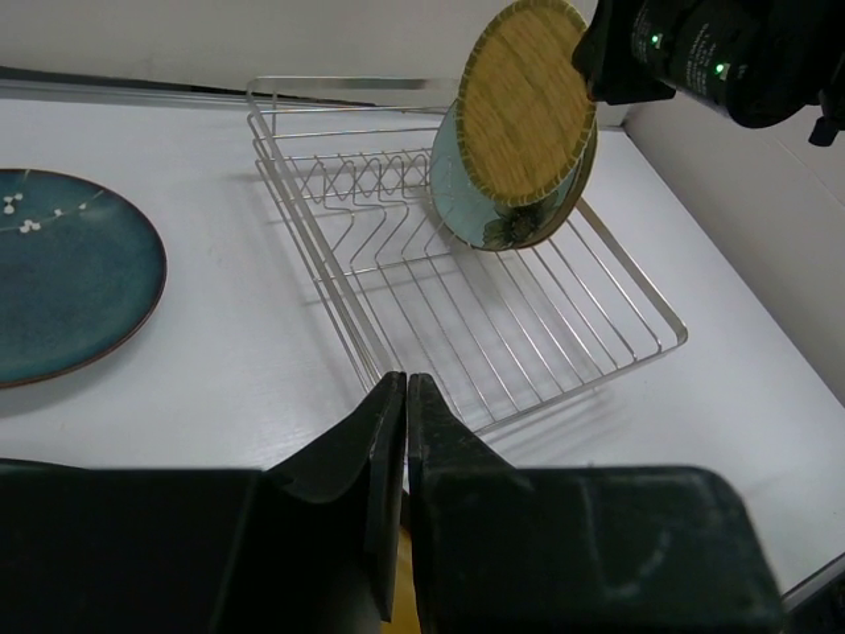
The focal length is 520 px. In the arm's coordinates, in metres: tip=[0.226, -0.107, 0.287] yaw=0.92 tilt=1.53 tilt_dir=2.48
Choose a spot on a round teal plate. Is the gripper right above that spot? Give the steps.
Round teal plate: pixel (83, 263)
Going straight down, the gripper lands at: (291, 575)
Offset right in the image ≈ -0.209 m
Offset up in the image ≈ 0.224 m
Image right, in the arm's axes = (cos(yaw), sin(yaw)) = (cos(0.92), sin(0.92)) = (0.606, 0.796)
Image up, in the arm's axes = (-sin(yaw), cos(yaw)) = (-0.796, 0.606)
Move = offset right · image right + offset up · image up = -0.209 · (0.606, 0.796) + 0.224 · (-0.796, 0.606) = (-0.305, -0.031) m
Target = tip + move = (0.226, -0.107) + (-0.305, -0.031) = (-0.079, -0.138) m
Length of the move = √((-0.305)² + (-0.031)²) = 0.307 m
Lined up (within 0.02 m)? 0.307 ≥ 0.02, so no
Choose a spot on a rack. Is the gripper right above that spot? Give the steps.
Rack: pixel (518, 330)
Going straight down, the gripper lands at: (291, 575)
Offset right in the image ≈ 0.209 m
Offset up in the image ≈ 0.262 m
Image right, in the arm's axes = (cos(yaw), sin(yaw)) = (cos(0.92), sin(0.92)) = (0.606, 0.796)
Image up, in the arm's axes = (-sin(yaw), cos(yaw)) = (-0.796, 0.606)
Move = offset right · image right + offset up · image up = 0.209 · (0.606, 0.796) + 0.262 · (-0.796, 0.606) = (-0.082, 0.325) m
Target = tip + move = (0.226, -0.107) + (-0.082, 0.325) = (0.144, 0.218) m
Length of the move = √((-0.082)² + 0.325²) = 0.335 m
Lined up (within 0.02 m)? 0.335 ≥ 0.02, so no
